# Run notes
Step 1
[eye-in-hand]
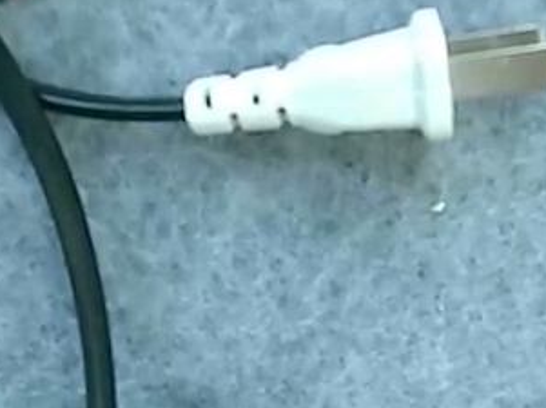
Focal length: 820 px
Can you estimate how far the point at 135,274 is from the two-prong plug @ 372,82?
Roughly 5.2 centimetres

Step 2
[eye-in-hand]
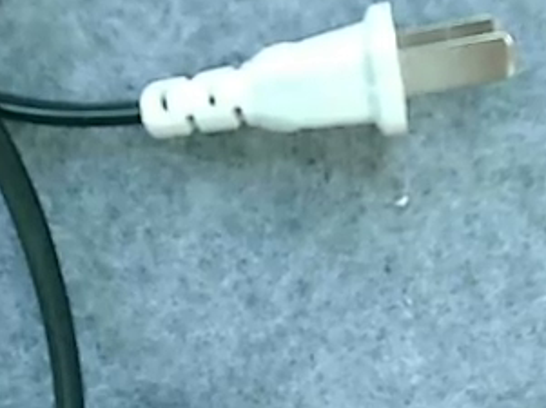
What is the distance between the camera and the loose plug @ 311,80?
Roughly 12.0 centimetres

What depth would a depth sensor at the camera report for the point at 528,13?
Roughly 13.7 centimetres

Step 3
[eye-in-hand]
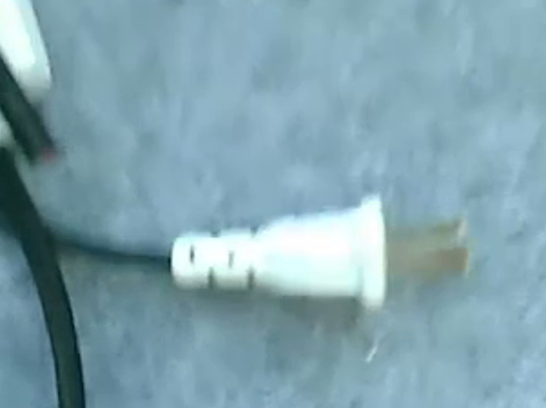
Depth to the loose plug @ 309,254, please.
Roughly 14.7 centimetres

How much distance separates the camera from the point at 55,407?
Roughly 16.1 centimetres

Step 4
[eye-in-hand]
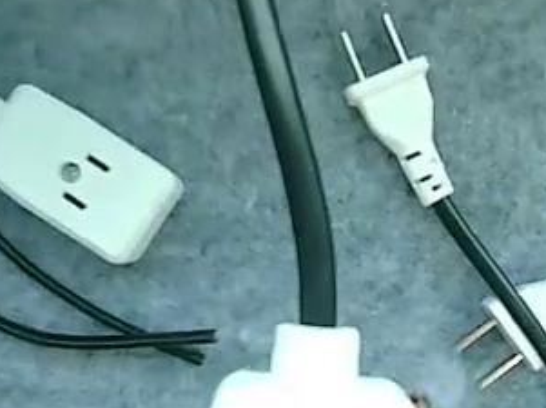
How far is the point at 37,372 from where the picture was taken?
Roughly 24.4 centimetres

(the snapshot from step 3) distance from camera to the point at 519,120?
Roughly 16.8 centimetres

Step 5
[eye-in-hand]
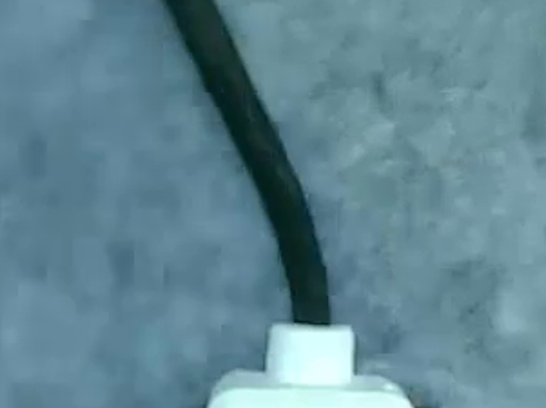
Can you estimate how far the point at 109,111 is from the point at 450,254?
Roughly 5.6 centimetres

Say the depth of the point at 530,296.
Roughly 12.5 centimetres

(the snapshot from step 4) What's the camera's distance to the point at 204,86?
Roughly 24.0 centimetres

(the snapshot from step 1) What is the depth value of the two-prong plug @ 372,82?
Roughly 11.9 centimetres

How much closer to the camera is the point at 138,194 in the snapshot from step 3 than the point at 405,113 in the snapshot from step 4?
6.0 centimetres

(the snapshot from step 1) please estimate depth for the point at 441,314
Roughly 13.8 centimetres

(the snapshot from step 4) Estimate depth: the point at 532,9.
Roughly 23.2 centimetres

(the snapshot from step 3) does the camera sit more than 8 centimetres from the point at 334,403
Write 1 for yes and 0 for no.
1

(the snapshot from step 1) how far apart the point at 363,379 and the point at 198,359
Roughly 2.9 centimetres

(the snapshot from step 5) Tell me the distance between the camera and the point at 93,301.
Roughly 13.3 centimetres

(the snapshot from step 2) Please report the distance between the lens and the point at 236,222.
Roughly 14.0 centimetres

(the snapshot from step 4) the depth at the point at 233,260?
Roughly 23.9 centimetres

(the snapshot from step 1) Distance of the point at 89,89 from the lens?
Roughly 14.0 centimetres

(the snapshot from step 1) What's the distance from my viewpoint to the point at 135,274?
Roughly 14.0 centimetres

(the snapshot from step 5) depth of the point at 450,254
Roughly 12.5 centimetres

